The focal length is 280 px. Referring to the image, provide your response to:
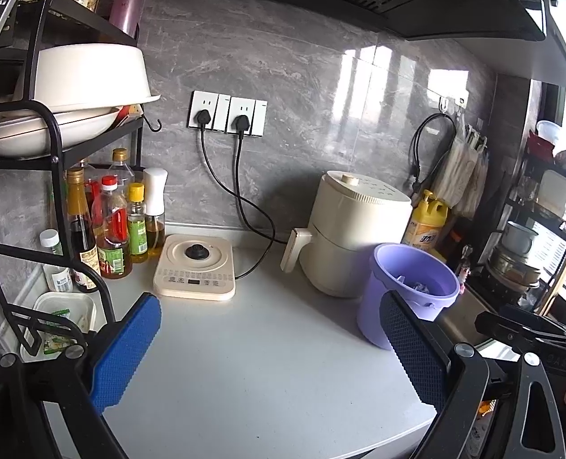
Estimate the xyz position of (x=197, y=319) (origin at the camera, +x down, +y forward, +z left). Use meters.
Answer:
(0.171, 0.484, 0.159)

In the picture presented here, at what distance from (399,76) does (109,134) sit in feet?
2.383

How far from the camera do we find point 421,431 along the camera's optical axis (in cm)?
33.7

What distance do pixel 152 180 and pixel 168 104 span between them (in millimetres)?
182

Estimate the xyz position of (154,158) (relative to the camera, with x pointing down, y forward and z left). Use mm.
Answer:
(-169, 591, 304)

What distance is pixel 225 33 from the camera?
0.497m

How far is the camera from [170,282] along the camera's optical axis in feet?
1.679

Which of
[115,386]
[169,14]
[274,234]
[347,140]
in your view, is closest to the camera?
[115,386]

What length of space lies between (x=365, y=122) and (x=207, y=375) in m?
0.694

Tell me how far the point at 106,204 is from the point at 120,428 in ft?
1.294

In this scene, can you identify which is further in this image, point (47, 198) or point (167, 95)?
point (167, 95)

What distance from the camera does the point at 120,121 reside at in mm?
359

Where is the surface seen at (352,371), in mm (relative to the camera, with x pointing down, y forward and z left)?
(257, 440, -127)

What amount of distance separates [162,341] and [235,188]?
412 millimetres

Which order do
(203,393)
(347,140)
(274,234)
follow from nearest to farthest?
1. (203,393)
2. (347,140)
3. (274,234)

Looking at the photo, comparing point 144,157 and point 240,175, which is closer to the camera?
point 144,157

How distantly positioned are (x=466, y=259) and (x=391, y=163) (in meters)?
0.400

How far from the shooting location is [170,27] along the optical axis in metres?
0.455

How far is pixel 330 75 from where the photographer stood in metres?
0.604

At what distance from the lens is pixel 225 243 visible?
2.278 feet

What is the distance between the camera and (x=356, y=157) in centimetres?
73.0

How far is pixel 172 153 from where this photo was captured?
23.59 inches

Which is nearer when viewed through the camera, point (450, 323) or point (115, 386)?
point (115, 386)
